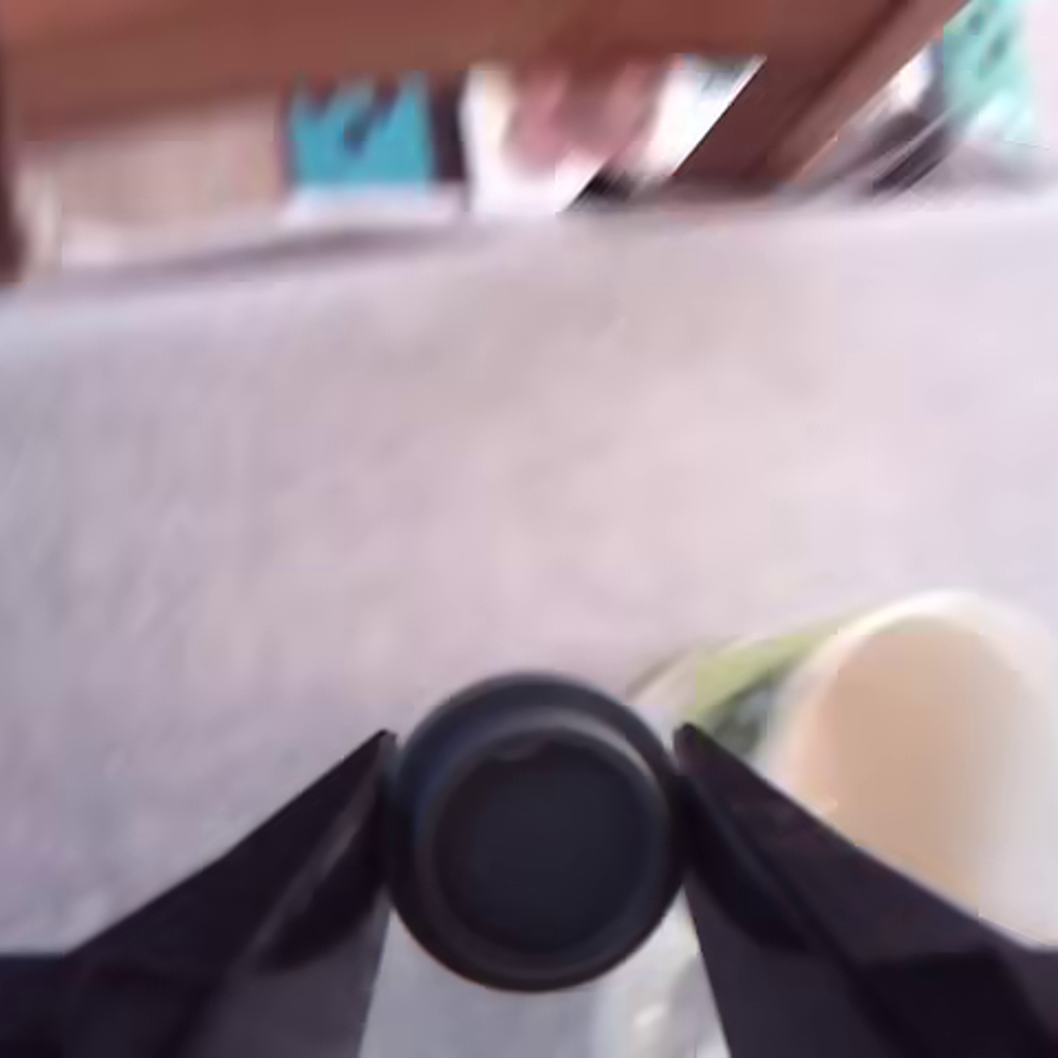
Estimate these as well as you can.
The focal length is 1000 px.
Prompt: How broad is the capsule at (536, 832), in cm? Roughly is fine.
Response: About 3 centimetres

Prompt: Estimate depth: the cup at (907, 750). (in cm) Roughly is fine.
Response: About 24 centimetres

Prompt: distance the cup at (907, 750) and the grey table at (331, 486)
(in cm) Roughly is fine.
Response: About 15 centimetres

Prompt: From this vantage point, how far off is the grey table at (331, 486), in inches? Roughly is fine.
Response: About 8 inches

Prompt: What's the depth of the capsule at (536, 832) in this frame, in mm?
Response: About 110 millimetres

